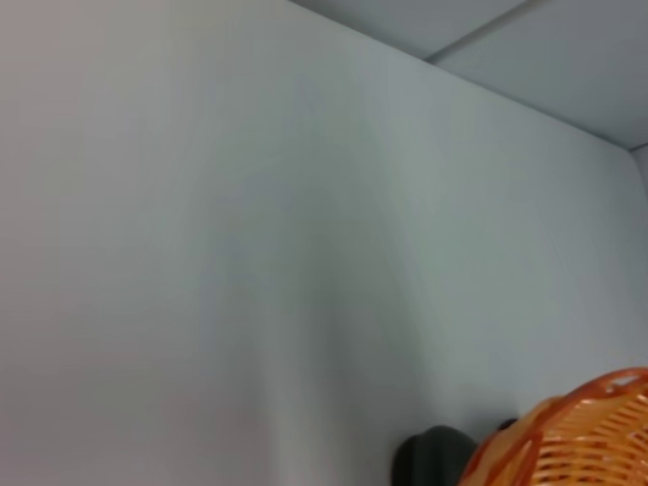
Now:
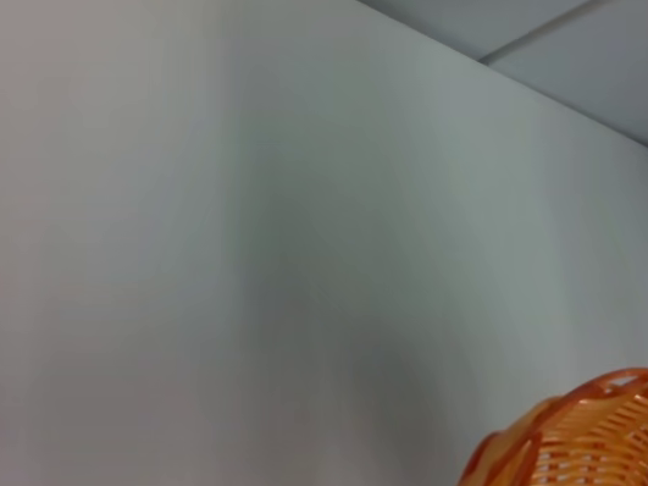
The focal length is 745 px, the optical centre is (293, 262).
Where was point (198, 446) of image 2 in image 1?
[124, 474]
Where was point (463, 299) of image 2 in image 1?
[409, 305]
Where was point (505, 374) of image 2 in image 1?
[454, 378]
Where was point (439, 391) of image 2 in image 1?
[385, 400]
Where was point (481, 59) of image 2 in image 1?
[427, 58]
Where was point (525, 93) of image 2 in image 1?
[475, 91]
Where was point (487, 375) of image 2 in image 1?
[435, 381]
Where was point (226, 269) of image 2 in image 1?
[154, 288]
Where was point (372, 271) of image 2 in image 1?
[313, 282]
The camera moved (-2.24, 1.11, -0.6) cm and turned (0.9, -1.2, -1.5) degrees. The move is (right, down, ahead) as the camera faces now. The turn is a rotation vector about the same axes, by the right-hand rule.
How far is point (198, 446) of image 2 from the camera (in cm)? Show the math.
In image 1: (124, 474)
Lens distortion: small
With the camera's turn undone = (124, 474) rotated by (-0.9, 1.2, 1.5) degrees = (134, 481)
Shift in x = 134 − 198 = -64 px
Pixels from centre = 134 − 293 = -159 px
Depth = (focal length × move right − pixels from centre × move ahead) ÷ shift = (745 × (-2.24) − (-159) × (-0.6)) ÷ (-64) = (-1668.8 − 95.4) ÷ (-64) = -1764.2 ÷ (-64) = 27.6 cm
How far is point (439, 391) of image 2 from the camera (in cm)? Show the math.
In image 1: (385, 400)
Lens distortion: small
With the camera's turn undone = (385, 400) rotated by (-0.9, 1.2, 1.5) degrees = (397, 415)
Shift in x = 397 − 439 = -42 px
Pixels from centre = 397 − 293 = 104 px
Depth = (focal length × move right − pixels from centre × move ahead) ÷ shift = (745 × (-2.24) − 104 × (-0.6)) ÷ (-42) = (-1668.8 − (-62.4)) ÷ (-42) = -1606.4 ÷ (-42) = 38.2 cm
